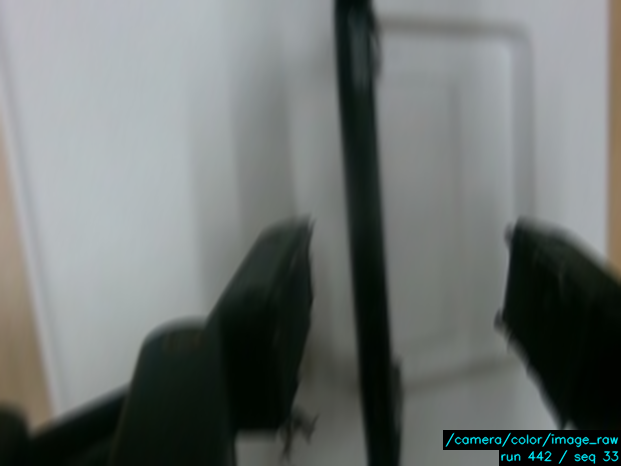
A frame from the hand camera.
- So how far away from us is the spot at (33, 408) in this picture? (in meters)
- Approx. 0.255 m
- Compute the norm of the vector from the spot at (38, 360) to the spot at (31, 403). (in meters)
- Approx. 0.023 m
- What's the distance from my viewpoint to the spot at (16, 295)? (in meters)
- Approx. 0.247 m
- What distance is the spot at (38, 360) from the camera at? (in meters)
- Approx. 0.253 m
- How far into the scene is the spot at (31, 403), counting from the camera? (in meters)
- Approx. 0.254 m
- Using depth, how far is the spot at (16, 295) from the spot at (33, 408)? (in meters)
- Approx. 0.059 m
